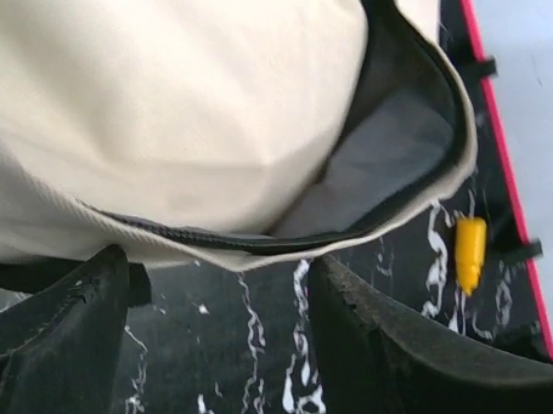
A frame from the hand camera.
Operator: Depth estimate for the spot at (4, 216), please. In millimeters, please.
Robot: Approximately 124mm.
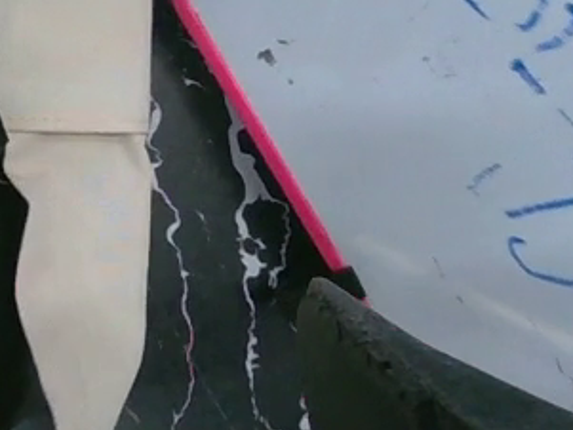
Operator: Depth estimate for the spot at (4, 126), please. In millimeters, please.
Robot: Approximately 221mm.
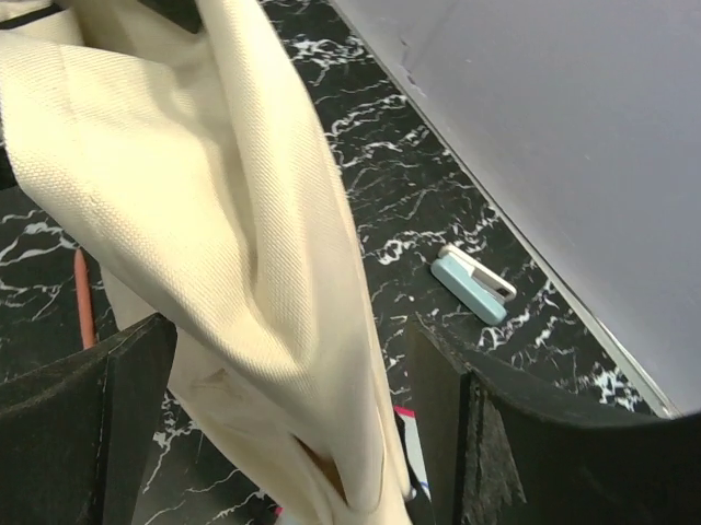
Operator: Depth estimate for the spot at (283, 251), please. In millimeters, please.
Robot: Approximately 119mm.
